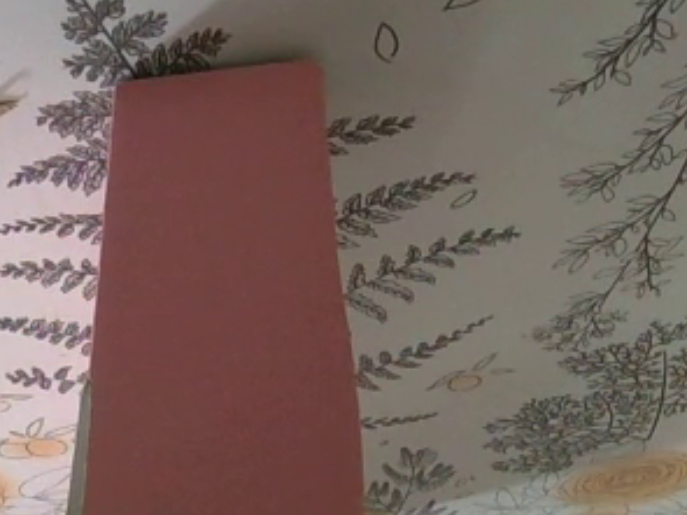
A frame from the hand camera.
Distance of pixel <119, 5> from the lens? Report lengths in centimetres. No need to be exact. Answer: 11 cm or so.
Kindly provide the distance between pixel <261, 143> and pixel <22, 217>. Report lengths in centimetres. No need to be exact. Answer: Around 5 cm.
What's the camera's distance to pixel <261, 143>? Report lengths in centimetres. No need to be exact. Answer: Depth: 11 cm.
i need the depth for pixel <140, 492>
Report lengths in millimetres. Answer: Pixel <140, 492> sits about 85 mm away.
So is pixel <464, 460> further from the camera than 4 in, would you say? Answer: yes
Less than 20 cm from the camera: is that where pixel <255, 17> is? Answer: yes
